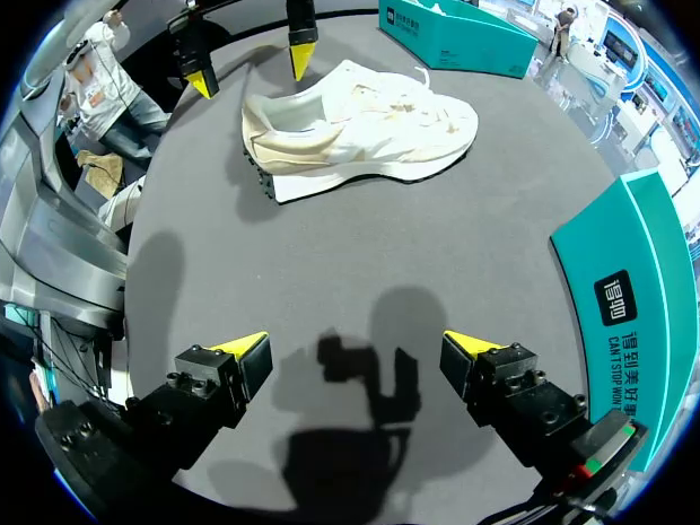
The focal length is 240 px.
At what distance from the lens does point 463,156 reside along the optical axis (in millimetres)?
277

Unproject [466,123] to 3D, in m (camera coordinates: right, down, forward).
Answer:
(0.140, -0.166, 0.228)

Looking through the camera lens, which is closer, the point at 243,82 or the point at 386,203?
the point at 386,203

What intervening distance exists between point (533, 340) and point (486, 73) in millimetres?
567

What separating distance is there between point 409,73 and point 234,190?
1.295 ft

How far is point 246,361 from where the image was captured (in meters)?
0.086

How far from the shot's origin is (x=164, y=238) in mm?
269

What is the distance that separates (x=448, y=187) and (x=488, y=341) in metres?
0.182

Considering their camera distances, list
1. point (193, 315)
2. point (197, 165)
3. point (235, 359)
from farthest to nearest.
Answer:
point (197, 165)
point (193, 315)
point (235, 359)

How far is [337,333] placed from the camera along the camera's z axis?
0.220m

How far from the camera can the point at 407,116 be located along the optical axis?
0.674 ft

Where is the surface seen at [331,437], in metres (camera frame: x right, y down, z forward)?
(-0.019, 0.169, 0.186)

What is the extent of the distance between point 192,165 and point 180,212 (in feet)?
0.308

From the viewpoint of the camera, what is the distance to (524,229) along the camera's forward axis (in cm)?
23.8

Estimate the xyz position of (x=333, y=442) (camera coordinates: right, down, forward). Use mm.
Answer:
(-17, 174, 184)

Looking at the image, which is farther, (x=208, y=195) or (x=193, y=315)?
(x=208, y=195)

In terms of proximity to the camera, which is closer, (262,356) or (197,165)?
(262,356)

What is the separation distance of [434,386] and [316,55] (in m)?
0.664

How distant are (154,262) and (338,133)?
30.1 cm

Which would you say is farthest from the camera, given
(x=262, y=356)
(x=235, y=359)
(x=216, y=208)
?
(x=216, y=208)

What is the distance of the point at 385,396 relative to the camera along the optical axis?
0.196 metres

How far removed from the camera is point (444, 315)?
217mm

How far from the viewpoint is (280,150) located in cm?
20.6
